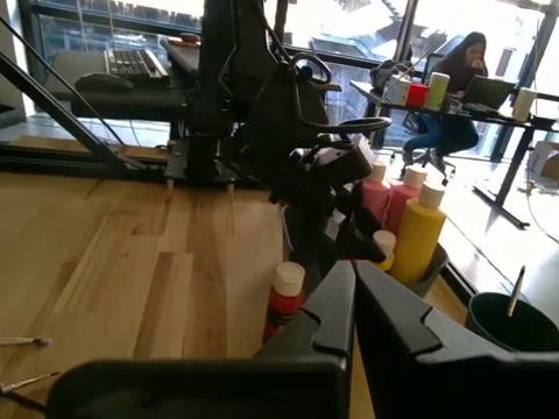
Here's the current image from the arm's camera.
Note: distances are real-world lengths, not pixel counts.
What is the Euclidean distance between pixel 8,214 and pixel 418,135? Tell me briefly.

That's roughly 2907 mm.

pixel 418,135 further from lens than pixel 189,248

Yes

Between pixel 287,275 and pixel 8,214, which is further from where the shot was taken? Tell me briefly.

I think pixel 8,214.

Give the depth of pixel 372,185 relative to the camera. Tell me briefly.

I'd estimate 464 mm.

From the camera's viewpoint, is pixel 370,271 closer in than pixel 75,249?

Yes

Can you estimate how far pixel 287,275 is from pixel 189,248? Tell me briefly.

I'd say 232 mm.

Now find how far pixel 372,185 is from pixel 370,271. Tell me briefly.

Just about 385 mm.

